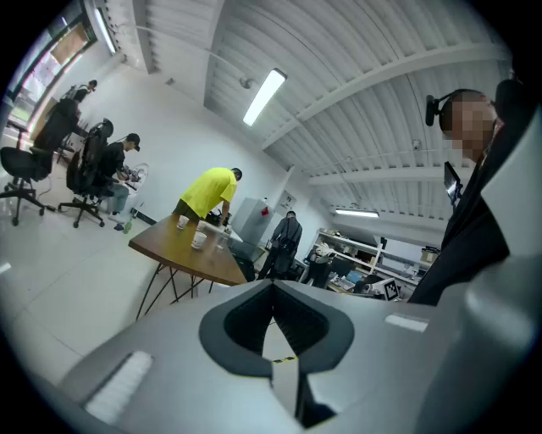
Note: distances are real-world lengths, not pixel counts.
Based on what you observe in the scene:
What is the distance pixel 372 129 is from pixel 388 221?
2658mm

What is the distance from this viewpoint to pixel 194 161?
2.255 metres

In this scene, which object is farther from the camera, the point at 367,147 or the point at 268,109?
the point at 268,109

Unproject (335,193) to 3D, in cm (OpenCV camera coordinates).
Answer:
(190.6, -65.9, 342.9)

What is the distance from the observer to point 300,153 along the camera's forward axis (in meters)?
2.690

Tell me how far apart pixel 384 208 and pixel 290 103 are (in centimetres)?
321.0

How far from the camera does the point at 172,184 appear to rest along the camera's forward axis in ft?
7.001

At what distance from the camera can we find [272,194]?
3114 millimetres

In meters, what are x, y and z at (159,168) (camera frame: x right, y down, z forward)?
(-2.153, -0.946, 1.965)

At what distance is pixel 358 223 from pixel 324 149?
8.709 ft

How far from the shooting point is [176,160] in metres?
2.096

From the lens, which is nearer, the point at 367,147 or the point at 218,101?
the point at 367,147

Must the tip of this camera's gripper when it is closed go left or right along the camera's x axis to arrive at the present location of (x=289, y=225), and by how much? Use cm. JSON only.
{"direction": "right", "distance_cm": 32.2}

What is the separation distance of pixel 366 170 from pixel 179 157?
364.2cm

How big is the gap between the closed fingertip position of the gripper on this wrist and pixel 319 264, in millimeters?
2352

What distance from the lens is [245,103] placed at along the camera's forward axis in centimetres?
193.5

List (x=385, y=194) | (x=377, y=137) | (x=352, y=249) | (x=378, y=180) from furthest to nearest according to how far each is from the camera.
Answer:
(x=352, y=249), (x=385, y=194), (x=378, y=180), (x=377, y=137)

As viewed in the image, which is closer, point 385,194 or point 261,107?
point 261,107

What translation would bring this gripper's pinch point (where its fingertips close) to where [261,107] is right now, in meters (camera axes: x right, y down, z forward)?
(-0.124, -1.566, 1.345)

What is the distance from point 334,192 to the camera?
345.6cm

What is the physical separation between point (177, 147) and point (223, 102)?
134.0cm

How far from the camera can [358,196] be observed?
288.7cm

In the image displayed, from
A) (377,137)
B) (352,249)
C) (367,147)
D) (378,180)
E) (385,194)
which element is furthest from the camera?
(352,249)

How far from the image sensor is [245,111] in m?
2.132

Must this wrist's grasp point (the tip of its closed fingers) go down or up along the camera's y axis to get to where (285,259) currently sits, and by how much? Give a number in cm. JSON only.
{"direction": "down", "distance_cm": 67.6}

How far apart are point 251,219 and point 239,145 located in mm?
1692

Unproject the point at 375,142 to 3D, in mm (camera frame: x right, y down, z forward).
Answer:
(1571, -1095, 1423)
